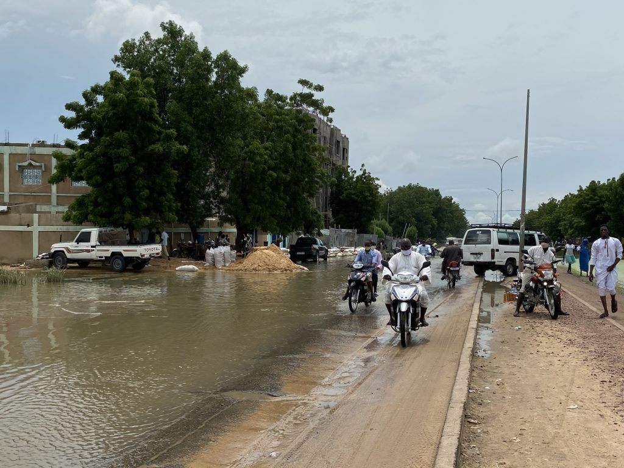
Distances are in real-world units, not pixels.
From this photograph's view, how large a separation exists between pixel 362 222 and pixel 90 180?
51942 millimetres

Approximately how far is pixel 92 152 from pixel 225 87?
29.6ft

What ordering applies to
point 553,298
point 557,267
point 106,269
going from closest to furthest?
point 553,298
point 106,269
point 557,267

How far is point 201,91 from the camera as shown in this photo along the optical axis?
3234 centimetres

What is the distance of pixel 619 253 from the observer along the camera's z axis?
1205 centimetres

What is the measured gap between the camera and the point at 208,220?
45.5m

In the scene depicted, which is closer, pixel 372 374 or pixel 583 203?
pixel 372 374

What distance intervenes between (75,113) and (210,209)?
33.1ft

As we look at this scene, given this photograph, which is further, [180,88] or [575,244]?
[575,244]

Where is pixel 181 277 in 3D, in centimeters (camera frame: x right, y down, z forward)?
(-567, 189, 2478)

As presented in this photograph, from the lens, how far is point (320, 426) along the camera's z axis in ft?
17.5

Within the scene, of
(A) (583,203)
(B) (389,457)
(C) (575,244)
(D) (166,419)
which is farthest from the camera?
(C) (575,244)

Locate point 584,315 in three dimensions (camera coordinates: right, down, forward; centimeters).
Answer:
(605, 181, 1270)

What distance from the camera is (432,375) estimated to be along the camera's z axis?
23.8ft

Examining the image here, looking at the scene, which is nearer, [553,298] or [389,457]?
[389,457]

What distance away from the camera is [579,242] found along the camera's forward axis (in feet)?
251

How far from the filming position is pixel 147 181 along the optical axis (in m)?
28.5

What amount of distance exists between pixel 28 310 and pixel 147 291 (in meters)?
5.22

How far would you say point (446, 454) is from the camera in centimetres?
439

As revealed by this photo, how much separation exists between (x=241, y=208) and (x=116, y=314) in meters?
24.6

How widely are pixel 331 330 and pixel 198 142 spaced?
23361mm

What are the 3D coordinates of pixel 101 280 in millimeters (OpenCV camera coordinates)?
(-8379, 1831, 22719)

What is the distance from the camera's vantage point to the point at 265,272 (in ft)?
94.5
